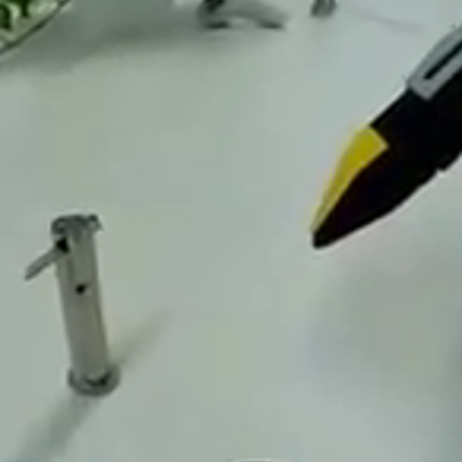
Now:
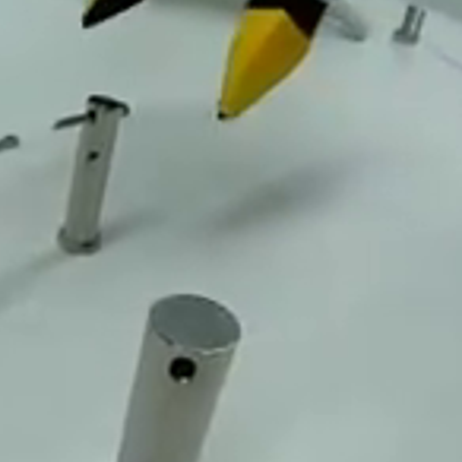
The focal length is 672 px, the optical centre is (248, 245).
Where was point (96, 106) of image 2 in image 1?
[64, 230]
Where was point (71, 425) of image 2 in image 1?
out of view
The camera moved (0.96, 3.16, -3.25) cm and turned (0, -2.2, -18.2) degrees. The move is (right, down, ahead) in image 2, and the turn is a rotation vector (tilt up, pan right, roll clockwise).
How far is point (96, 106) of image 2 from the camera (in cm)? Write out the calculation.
Match in image 1: (64, 230)
Lens distortion: too large to triangulate
Depth by eye ≈ 24.0 cm
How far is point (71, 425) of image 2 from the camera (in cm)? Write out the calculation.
Match in image 1: out of view, so can't triangulate
Depth by eye ≈ 18.8 cm
